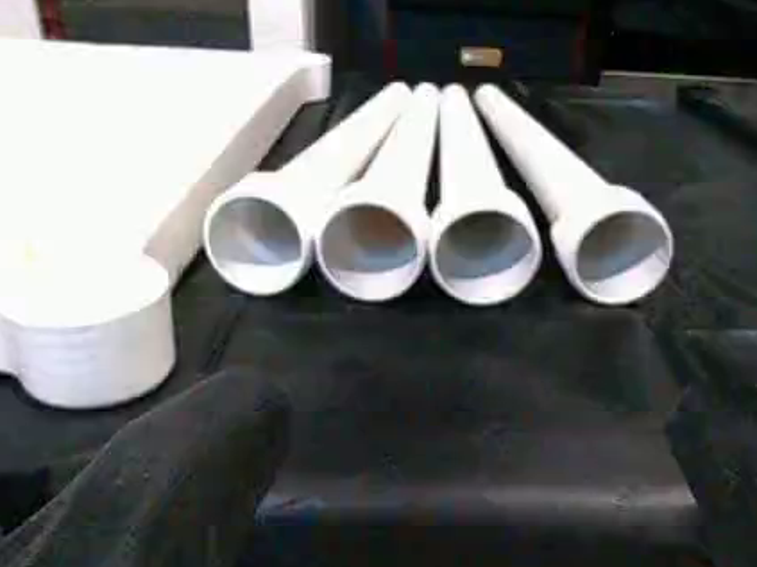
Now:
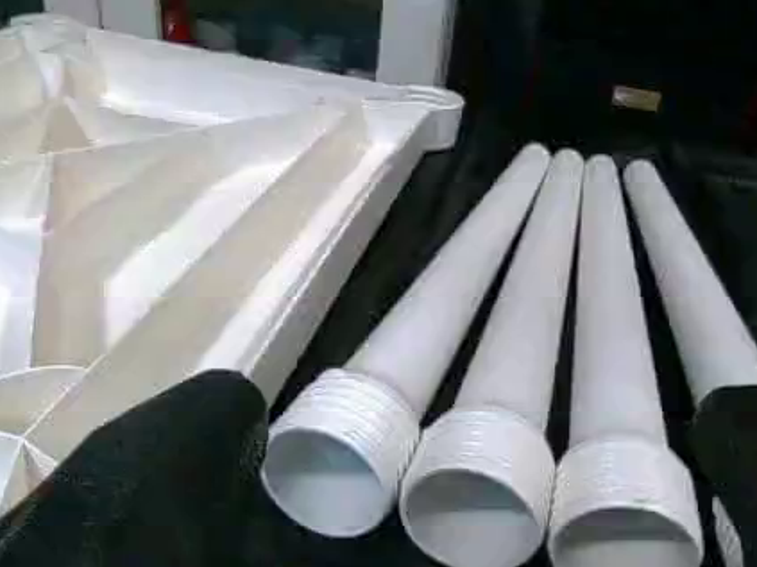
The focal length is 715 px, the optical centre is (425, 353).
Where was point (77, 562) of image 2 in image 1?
on the gripper
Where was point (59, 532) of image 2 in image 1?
on the gripper
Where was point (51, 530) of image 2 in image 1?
on the gripper
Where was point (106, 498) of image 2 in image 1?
on the gripper
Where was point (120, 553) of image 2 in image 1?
on the gripper
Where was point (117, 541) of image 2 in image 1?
on the gripper
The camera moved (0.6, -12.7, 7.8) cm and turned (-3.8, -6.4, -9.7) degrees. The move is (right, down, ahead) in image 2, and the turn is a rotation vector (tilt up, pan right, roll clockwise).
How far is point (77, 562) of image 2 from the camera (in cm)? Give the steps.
Match in image 1: it moves with the camera, so can't triangulate
Depth ≈ 6.0 cm
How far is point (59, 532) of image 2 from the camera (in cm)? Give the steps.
Match in image 1: it moves with the camera, so can't triangulate
Depth ≈ 6.3 cm
